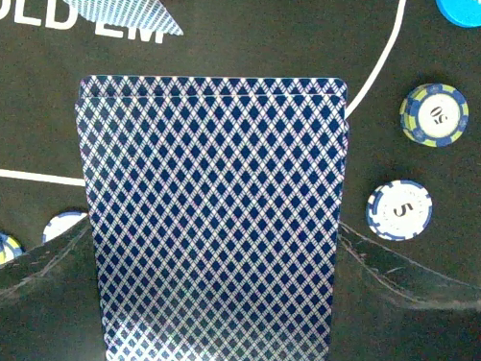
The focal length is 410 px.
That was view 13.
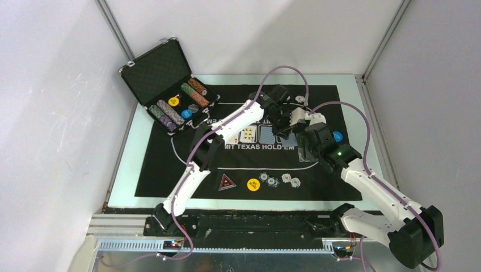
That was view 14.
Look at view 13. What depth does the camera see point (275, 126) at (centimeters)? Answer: 9.5
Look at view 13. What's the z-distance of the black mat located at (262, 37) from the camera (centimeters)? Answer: 26.0
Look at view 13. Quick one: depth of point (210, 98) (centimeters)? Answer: 9.4
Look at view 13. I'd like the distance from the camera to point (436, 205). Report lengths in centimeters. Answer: 29.3
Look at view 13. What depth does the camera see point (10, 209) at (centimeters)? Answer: 25.6
